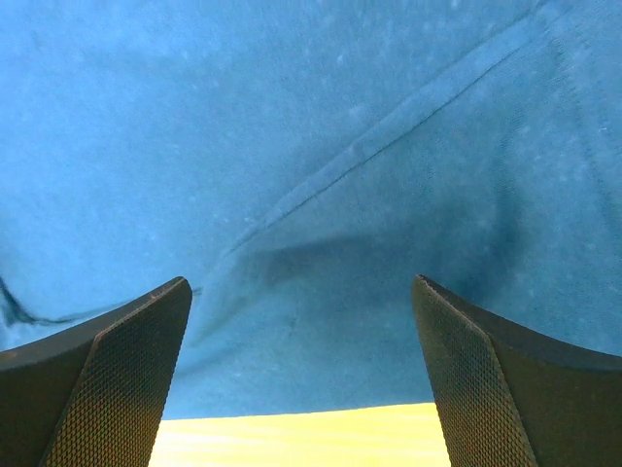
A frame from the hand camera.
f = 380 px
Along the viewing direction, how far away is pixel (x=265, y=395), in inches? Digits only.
8.3
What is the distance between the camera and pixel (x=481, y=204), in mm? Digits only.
139
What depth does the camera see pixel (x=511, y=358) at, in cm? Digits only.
7.4
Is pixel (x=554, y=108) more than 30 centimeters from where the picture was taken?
no
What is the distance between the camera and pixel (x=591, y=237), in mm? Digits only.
128
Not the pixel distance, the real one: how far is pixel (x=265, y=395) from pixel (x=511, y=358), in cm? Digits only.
16.4
